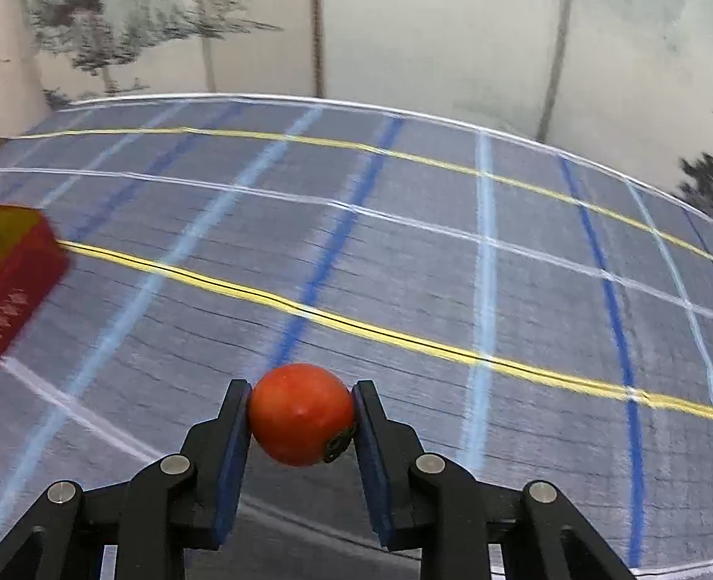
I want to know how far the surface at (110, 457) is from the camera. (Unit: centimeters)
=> 14.3 centimeters
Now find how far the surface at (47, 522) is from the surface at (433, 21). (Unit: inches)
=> 32.5 inches
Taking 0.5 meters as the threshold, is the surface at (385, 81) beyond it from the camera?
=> yes
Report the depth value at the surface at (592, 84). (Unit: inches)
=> 22.4 inches
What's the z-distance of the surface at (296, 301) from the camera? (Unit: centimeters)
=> 22.1 centimeters
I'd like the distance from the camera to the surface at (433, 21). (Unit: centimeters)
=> 60.6 centimeters
